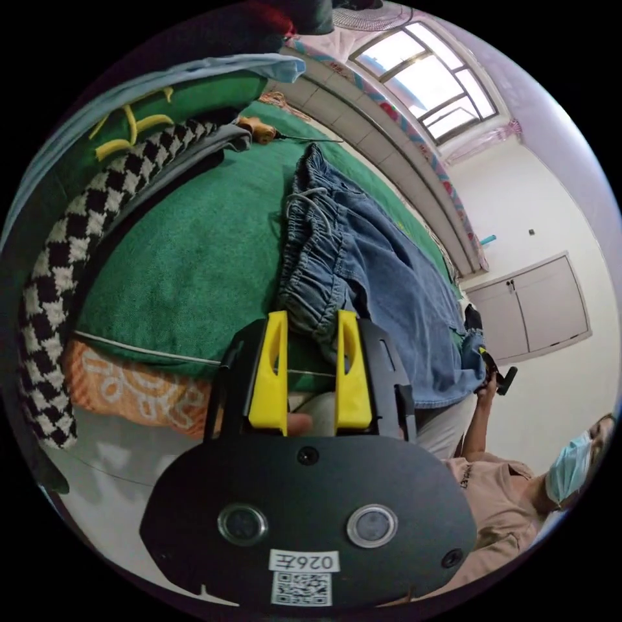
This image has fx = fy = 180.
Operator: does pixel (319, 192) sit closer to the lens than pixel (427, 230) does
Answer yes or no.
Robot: yes
